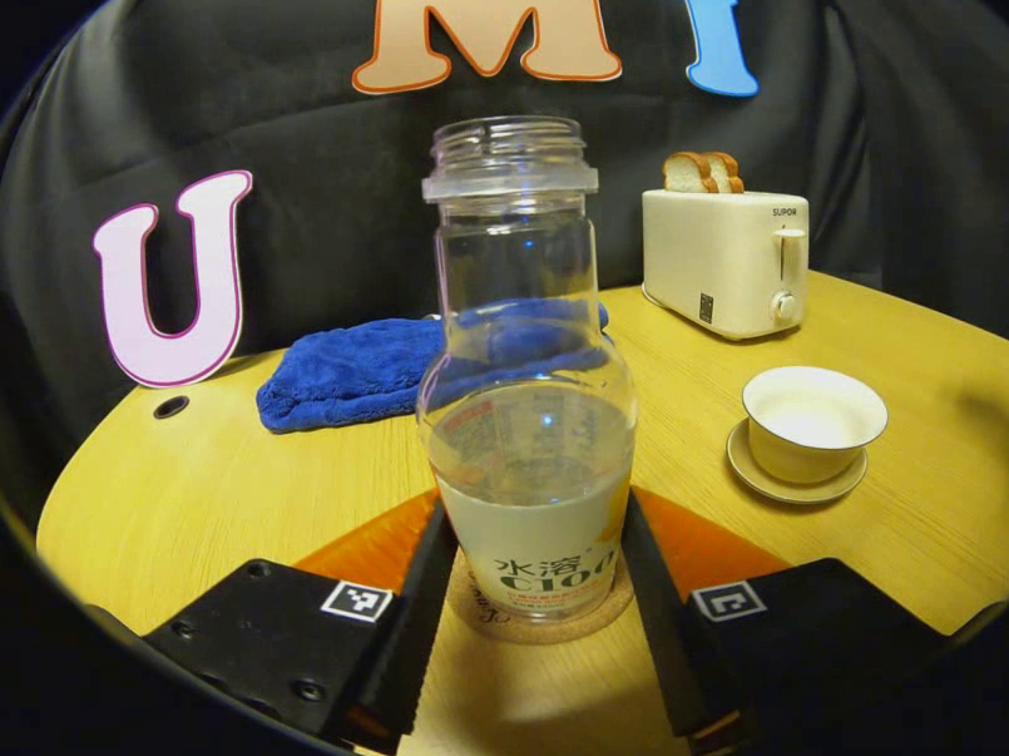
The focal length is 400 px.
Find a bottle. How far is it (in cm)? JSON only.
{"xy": [527, 396], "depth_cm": 8.7}
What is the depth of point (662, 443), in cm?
23.6
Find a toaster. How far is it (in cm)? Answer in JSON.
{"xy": [722, 240], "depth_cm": 34.0}
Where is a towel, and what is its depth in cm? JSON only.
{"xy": [349, 371], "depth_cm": 30.7}
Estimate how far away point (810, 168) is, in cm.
52.3
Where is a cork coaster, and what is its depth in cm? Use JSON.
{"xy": [483, 616], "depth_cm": 12.1}
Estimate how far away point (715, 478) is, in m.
0.198
